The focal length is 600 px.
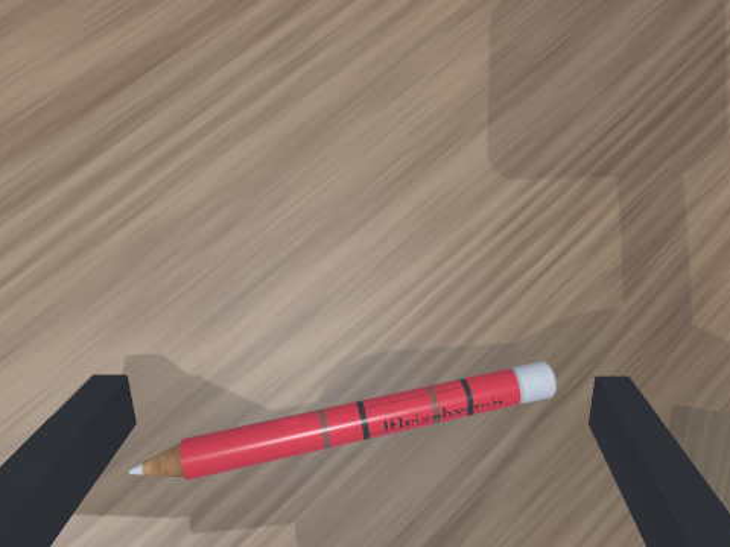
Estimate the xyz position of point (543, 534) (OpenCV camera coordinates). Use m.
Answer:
(0.047, 0.068, 0.154)

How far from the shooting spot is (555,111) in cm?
16.8

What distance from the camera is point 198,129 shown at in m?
0.156

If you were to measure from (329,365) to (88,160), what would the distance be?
78 millimetres

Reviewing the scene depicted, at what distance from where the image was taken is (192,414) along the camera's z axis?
0.486 ft

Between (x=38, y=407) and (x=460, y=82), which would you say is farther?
(x=460, y=82)

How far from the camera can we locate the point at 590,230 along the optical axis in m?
0.165

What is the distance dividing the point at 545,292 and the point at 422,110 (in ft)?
0.199

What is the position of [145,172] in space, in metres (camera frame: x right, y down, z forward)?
(-0.054, -0.025, 0.154)

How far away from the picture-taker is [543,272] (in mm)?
162

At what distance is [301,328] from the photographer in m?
0.153

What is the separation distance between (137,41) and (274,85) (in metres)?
0.035

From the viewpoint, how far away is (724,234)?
0.555ft

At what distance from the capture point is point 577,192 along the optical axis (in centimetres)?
16.6

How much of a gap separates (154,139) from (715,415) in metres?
0.157
